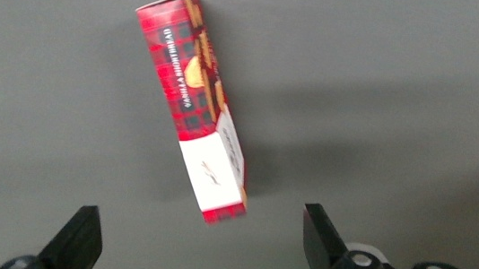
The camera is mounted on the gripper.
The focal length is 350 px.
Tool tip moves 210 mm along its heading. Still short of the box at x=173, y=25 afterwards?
No
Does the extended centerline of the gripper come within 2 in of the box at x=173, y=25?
No
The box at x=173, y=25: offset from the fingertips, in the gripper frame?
Left 31 mm, up 88 mm, forward 149 mm
